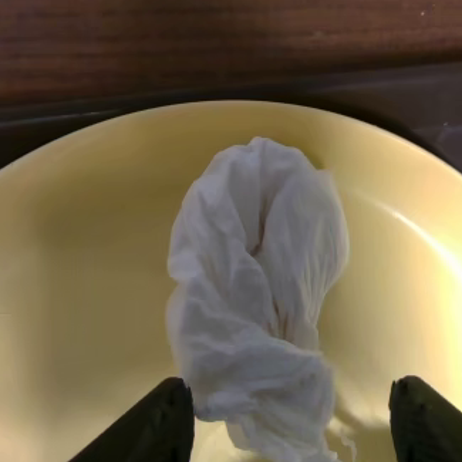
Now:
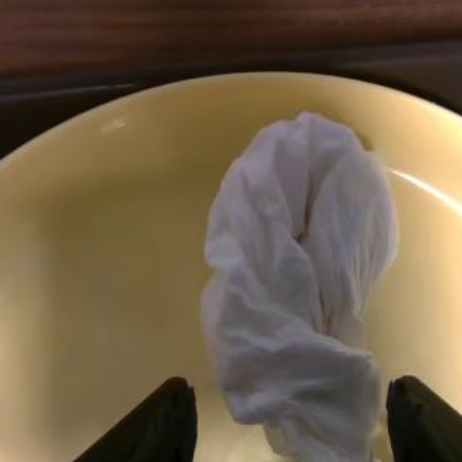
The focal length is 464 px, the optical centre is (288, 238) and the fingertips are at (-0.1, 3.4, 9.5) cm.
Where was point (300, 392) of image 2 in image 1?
[257, 391]
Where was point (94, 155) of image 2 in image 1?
[68, 178]
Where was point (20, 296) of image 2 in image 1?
[12, 294]
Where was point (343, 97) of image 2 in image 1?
[296, 121]
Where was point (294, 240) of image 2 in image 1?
[249, 254]
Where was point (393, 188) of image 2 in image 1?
[342, 202]
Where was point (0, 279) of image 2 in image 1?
out of view
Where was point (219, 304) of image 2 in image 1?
[181, 313]
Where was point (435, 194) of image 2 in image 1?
[383, 206]
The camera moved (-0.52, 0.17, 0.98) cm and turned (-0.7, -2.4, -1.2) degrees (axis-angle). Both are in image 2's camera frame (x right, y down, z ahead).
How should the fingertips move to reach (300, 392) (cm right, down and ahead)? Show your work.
Same point in image 1: (257, 391)
Lens distortion: small
Corrected for the turn = (257, 391) rotated by (0.7, 2.4, 1.2) degrees = (273, 384)
Parallax in x = 273 - 300 = -27 px
Pixels from centre = 273 - 288 = -15 px
Depth = (focal length · move right - pixels from centre · move ahead) / parallax = (464 · (-0.52) - (-15) · 0.98) / (-27) = (-241.28 - (-14.7)) / (-27) = -226.58 / (-27) = 8.4 cm
Right of the camera = (x - centre x) · depth / focal length = (300 - 288) · 8.4 / 464 = 0.2 cm
Down from the camera = (y - centre y) · depth / focal length = (392 - 238) · 8.4 / 464 = 2.8 cm
From the fingertips = (right, down, depth) - fingertips = (0.2, 2.8, 8.4) - (-0.1, 3.4, 9.5) = (0.3, -0.6, -1.1) cm
If I closed now, would that point be between the fingertips? maybe
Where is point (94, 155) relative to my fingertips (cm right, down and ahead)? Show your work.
Same point in image 1: (68, 178)
Lens distortion: small
Corrected for the turn = (68, 178) rotated by (0.7, 2.4, 1.2) degrees = (92, 169)
Parallax in y = 169 - 155 = 14 px
Pixels from centre = 169 - 238 = -69 px
Depth = (focal length · move down - pixels from centre · move ahead) / parallax = (464 · 0.17 - (-69) · 0.98) / 14 = (78.88 - (-67.62)) / 14 = 146.5 / 14 = 10.5 cm
Right of the camera = (x - centre x) · depth / focal length = (94 - 288) · 10.5 / 464 = -4.4 cm
Down from the camera = (y - centre y) · depth / focal length = (155 - 238) · 10.5 / 464 = -1.9 cm
From the fingertips = (right, down, depth) - fingertips = (-4.4, -1.9, 10.5) - (-0.1, 3.4, 9.5) = (-4.3, -5.3, 1.0) cm
If I closed now, would that point be between the fingertips? no
